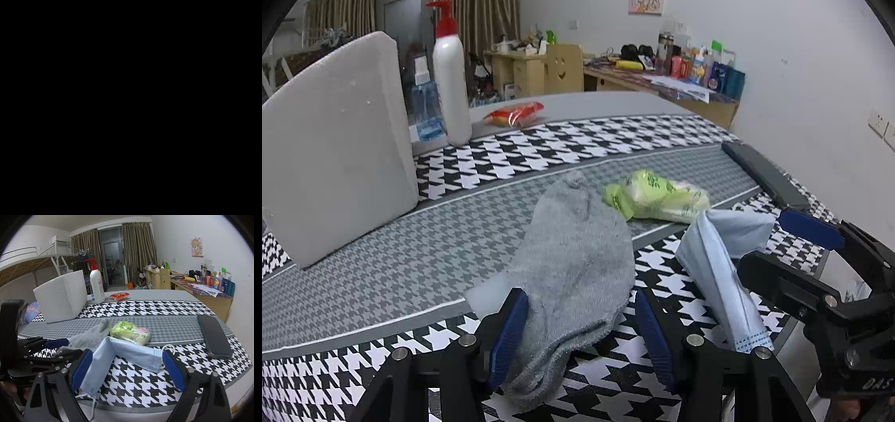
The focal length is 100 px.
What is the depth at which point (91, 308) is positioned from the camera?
371mm

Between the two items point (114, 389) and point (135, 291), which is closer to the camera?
point (114, 389)

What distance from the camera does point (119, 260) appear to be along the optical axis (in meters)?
3.25

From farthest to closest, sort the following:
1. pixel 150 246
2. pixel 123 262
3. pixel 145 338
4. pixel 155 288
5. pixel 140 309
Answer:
pixel 123 262 → pixel 150 246 → pixel 155 288 → pixel 140 309 → pixel 145 338

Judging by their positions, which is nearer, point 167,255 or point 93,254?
point 167,255

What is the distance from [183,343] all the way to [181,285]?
2.216 ft

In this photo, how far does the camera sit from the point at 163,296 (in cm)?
41.3

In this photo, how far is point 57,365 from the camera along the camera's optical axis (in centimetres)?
10.0

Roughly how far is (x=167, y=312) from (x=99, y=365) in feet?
0.83

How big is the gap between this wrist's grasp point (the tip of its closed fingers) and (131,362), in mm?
43

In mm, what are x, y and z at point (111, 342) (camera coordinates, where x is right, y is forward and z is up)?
(-24, 149, -30)

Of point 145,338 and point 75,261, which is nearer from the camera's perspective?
point 145,338

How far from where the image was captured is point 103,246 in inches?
115.15

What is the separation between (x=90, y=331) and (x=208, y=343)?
27.4cm

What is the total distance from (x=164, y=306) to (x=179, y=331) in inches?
5.65

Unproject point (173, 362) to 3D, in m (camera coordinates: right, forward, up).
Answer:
(0.045, 0.083, -0.039)

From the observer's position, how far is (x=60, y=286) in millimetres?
236

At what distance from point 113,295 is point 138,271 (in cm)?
329.5

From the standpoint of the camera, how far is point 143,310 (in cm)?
31.0

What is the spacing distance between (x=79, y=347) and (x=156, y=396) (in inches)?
6.76

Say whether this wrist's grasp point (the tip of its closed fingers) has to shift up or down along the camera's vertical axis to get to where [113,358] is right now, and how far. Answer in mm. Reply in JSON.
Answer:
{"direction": "down", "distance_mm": 25}

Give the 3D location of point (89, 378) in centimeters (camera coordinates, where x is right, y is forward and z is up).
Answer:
(-4.9, 10.3, -7.1)

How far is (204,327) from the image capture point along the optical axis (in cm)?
18.8

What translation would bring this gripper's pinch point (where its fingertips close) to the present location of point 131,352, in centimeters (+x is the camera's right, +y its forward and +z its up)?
(0.5, 1.2, -0.6)

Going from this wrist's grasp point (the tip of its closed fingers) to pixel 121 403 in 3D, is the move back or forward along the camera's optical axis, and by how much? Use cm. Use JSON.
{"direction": "back", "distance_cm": 2.9}

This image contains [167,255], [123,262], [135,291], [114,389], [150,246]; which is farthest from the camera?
[123,262]

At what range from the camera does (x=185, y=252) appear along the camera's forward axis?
3.685ft
